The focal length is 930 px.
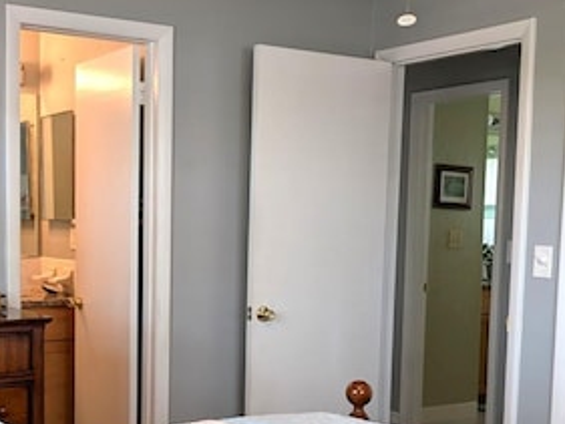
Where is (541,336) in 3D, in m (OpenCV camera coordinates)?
(1.09, 0.54, 4.07)

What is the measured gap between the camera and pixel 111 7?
4022mm

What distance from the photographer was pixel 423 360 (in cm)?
604

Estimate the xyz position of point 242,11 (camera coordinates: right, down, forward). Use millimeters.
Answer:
(-197, -921, 4435)

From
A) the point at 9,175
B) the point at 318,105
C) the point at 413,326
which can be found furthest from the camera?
the point at 413,326

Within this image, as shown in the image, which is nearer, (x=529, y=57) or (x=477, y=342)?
(x=529, y=57)

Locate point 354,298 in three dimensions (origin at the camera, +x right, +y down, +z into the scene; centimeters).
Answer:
(35, 43, 461)

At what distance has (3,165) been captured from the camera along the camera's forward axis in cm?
370

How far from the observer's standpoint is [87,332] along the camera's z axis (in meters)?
4.61

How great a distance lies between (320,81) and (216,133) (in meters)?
0.55

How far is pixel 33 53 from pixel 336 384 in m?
2.74

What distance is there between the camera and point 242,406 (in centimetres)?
441

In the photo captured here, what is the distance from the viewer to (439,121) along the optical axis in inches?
247

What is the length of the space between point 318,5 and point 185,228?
1.31 meters

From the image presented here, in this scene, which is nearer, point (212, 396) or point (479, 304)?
point (212, 396)

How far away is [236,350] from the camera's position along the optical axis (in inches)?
174

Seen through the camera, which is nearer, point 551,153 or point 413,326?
point 551,153

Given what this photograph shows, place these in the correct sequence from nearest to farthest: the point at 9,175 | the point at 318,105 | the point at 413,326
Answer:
the point at 9,175 → the point at 318,105 → the point at 413,326

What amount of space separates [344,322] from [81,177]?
1.54 metres

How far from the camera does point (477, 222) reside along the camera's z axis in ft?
21.4

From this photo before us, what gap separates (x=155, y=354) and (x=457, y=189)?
2874mm

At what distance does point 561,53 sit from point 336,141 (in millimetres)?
1035

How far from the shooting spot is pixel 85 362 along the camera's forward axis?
4.62 metres
